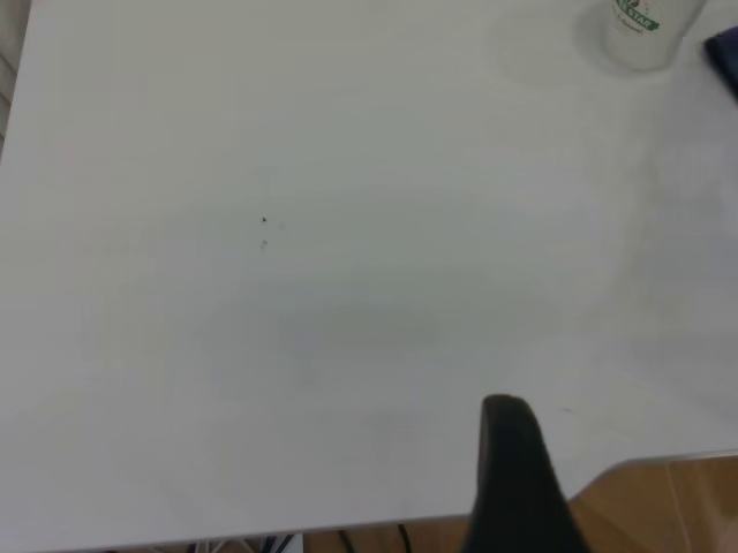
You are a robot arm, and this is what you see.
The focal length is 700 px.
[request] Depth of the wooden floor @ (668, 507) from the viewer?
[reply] approximately 1179 mm
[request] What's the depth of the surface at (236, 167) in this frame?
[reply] approximately 574 mm
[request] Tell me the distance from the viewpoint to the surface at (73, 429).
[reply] approximately 488 mm
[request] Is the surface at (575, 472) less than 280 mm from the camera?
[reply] no
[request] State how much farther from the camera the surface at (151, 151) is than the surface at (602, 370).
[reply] approximately 95 mm
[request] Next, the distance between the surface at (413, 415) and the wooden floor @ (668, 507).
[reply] approximately 879 mm
